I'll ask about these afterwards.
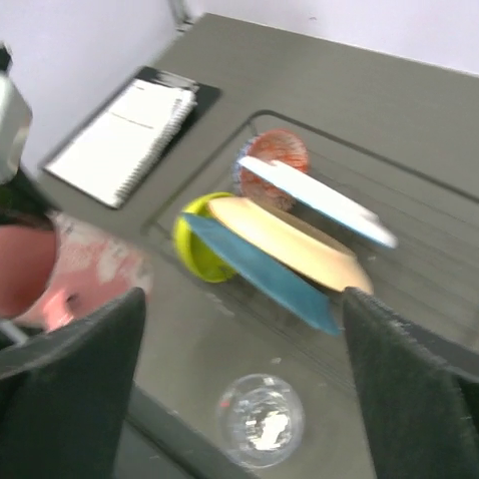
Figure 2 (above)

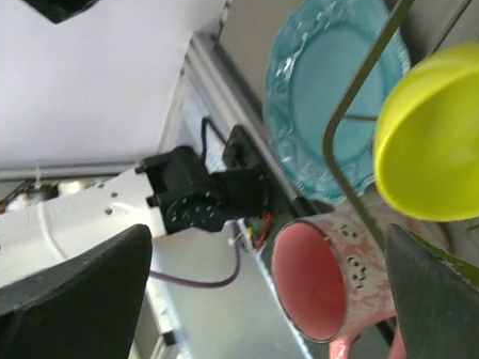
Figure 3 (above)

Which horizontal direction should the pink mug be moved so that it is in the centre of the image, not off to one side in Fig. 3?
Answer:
Left.
